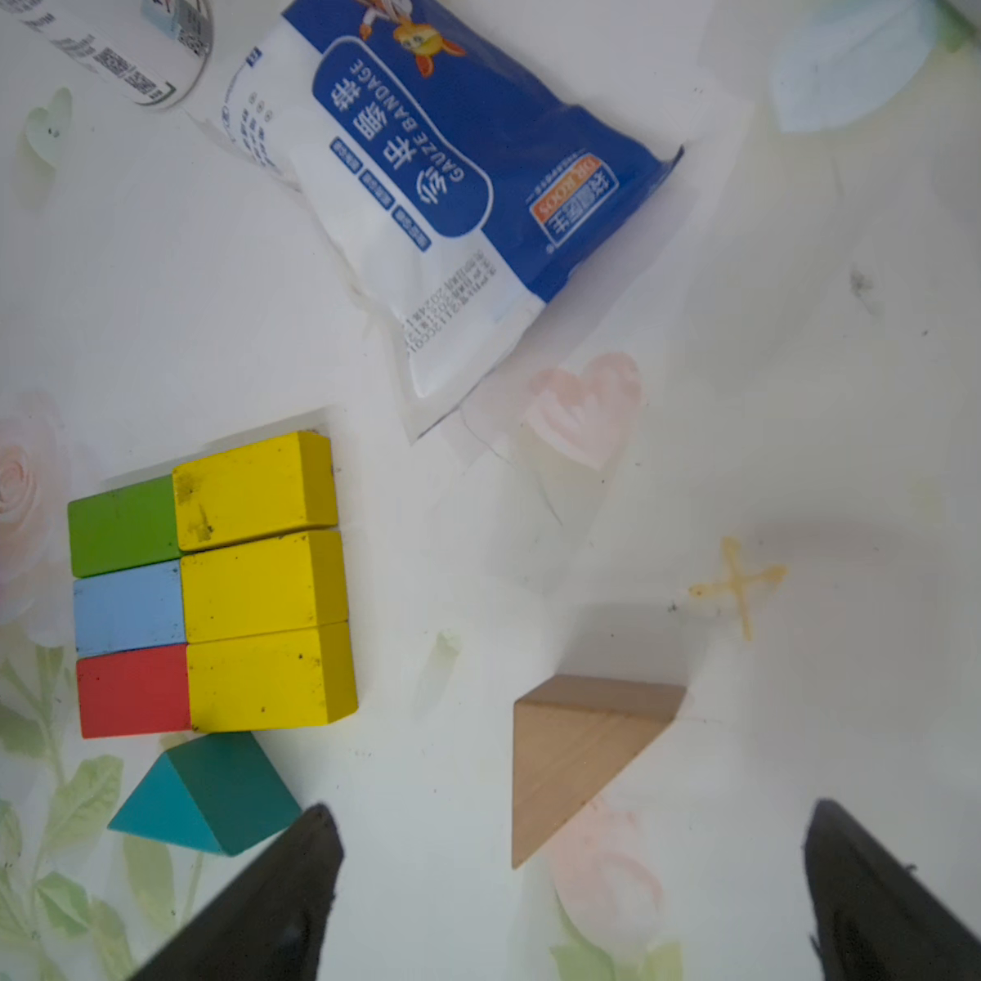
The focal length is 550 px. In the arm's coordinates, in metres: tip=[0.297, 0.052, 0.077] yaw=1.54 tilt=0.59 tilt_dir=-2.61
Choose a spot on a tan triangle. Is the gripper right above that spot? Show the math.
Tan triangle: at (580, 749)
Where the gripper would land: (630, 740)
Gap right in the picture ~ -0.012 m
Gap up in the picture ~ -0.003 m
Picture right, in the arm's axes = (cos(yaw), sin(yaw)) = (cos(1.54), sin(1.54)) = (0.031, 1.000)
Picture up, in the arm's axes = (-sin(yaw), cos(yaw)) = (-1.000, 0.031)
Move = gap right * picture right + gap up * picture up = -0.012 * (0.031, 1.000) + (-0.003) * (-1.000, 0.031) = (0.003, -0.012) m
Goal = tip + move = (0.297, 0.052) + (0.003, -0.012) = (0.300, 0.040) m
Distance to move = sqrt(0.003**2 + (-0.012)**2) = 0.012 m
Lined up (within 0.02 m)? 0.012 < 0.02, so yes
